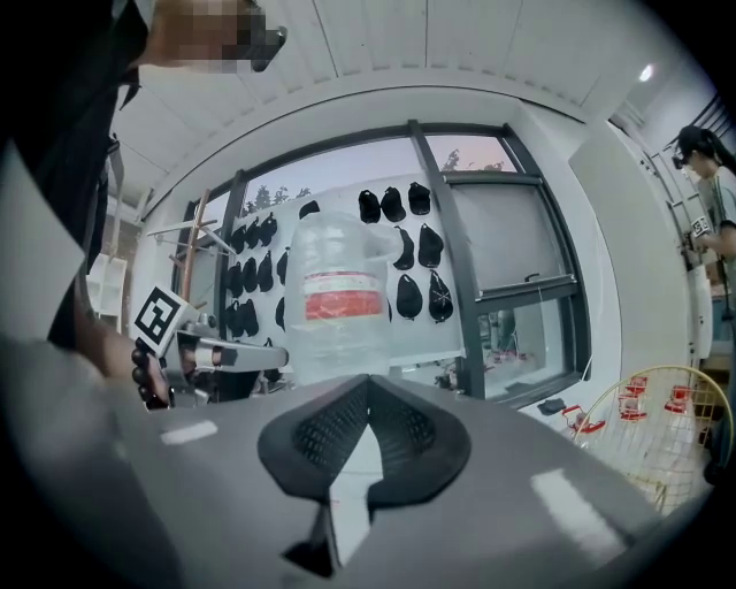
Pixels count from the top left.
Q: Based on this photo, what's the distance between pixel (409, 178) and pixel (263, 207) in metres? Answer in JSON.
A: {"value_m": 1.203}
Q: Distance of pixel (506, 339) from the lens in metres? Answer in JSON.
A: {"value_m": 0.913}
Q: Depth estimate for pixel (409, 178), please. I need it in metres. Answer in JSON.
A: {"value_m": 1.084}
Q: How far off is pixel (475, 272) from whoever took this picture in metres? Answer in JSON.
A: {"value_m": 0.894}
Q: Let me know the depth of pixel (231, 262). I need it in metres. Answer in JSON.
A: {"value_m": 1.191}
